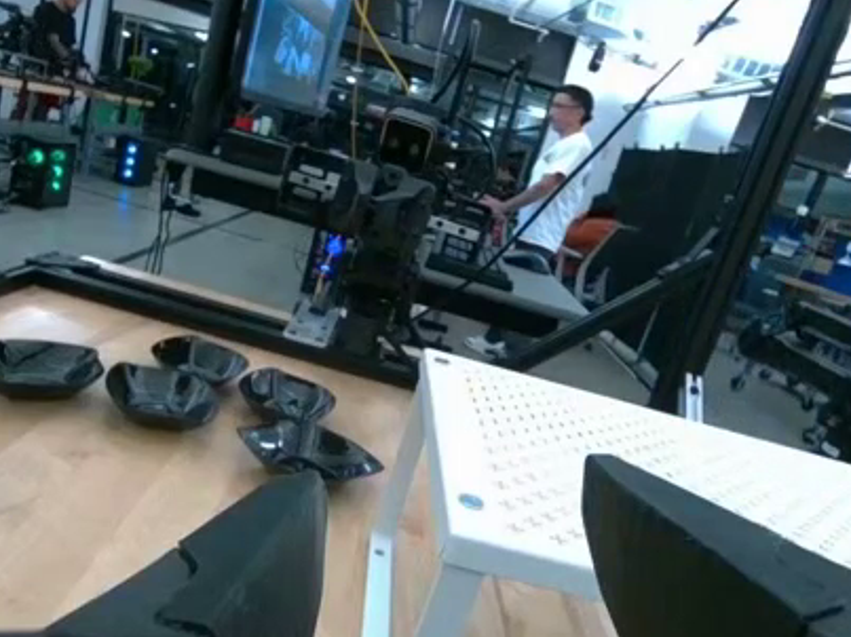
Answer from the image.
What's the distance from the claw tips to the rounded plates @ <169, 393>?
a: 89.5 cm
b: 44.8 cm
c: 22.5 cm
b
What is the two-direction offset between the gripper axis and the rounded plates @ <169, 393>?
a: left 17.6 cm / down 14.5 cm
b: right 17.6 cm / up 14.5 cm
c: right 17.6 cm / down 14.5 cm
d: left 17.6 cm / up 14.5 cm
a
